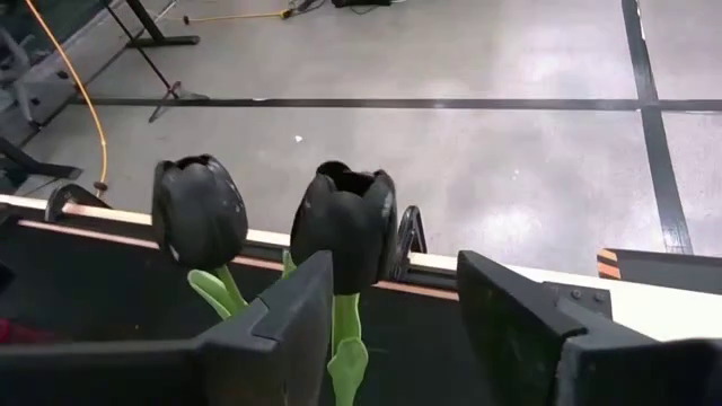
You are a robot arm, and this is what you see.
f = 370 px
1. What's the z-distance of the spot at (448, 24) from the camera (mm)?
It's 2286 millimeters away.
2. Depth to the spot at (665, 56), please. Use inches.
The depth is 68.1 inches.
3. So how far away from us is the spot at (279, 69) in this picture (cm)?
Roughly 237.6 centimeters.
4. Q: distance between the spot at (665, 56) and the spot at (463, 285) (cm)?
About 225.6 centimeters apart.
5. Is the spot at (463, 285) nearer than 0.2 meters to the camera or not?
yes
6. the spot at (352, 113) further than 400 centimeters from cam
no
